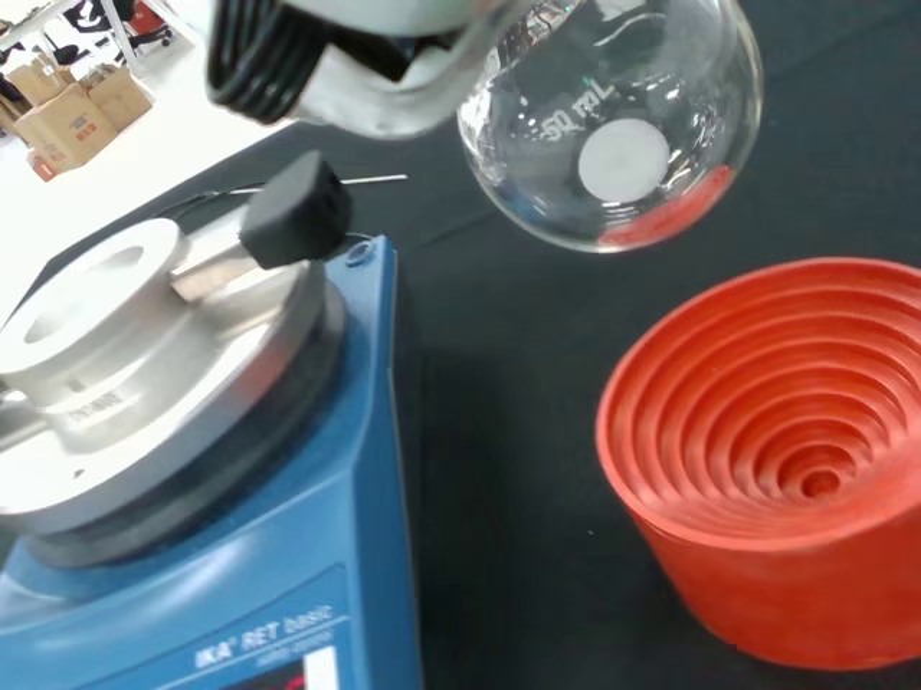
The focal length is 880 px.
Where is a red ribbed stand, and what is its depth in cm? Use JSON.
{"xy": [785, 462], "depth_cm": 24.9}
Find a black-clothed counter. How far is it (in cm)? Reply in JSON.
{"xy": [488, 431], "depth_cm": 33.8}
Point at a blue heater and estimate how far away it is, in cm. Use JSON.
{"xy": [202, 488], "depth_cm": 27.1}
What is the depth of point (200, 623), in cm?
23.8
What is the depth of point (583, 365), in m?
0.340
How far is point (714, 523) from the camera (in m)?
0.211
